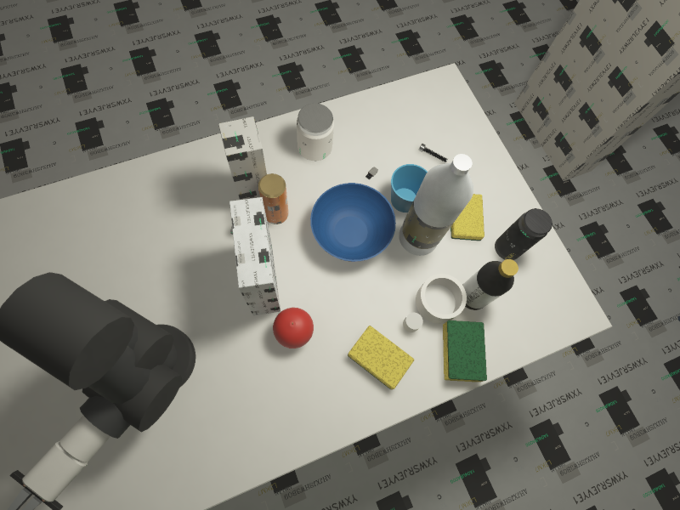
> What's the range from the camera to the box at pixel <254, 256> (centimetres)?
75.8 cm or so.
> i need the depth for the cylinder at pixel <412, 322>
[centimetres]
I'd estimate 91.6 cm.
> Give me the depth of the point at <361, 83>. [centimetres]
It's about 228.8 cm away.
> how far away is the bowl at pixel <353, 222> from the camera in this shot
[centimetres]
The camera is 101.3 cm from the bowl at pixel <353, 222>.
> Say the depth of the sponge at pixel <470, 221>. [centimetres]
It's roughly 100.9 cm from the lens.
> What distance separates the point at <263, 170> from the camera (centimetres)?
88.3 cm from the camera.
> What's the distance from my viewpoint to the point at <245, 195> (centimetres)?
Maybe 95.3 cm.
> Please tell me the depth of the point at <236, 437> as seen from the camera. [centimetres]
Around 85.5 cm.
